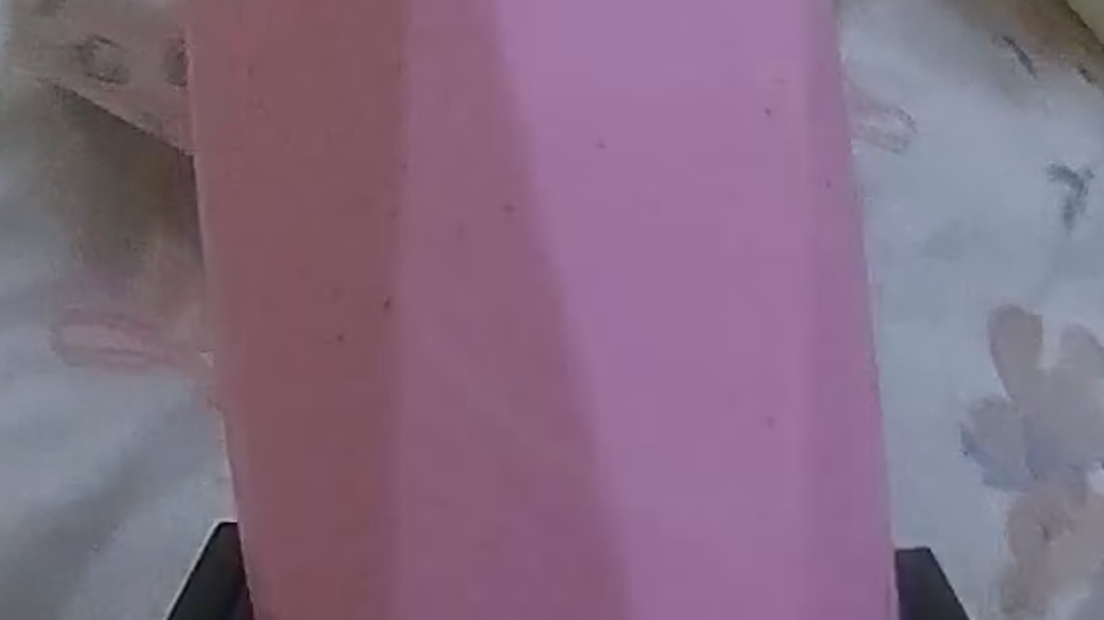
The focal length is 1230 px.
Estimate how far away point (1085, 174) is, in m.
0.321
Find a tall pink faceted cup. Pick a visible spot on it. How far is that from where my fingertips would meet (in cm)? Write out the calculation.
Where the fingertips would meet: pixel (569, 574), depth: about 13.1 cm
Tall pink faceted cup: pixel (545, 409), depth: about 8.3 cm
Forward = object depth - fingertip depth = 8.3 - 13.1 = -4.8 cm
Right of the fingertips: about -0.2 cm
Down from the fingertips: about -2.4 cm
Distance = sqrt(forward^2 + right^2 + down^2) = sqrt((-4.8)^2 + (-0.2)^2 + (-2.4)^2) = 5.4 cm
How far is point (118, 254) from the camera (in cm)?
22.6
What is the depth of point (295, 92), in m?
0.095
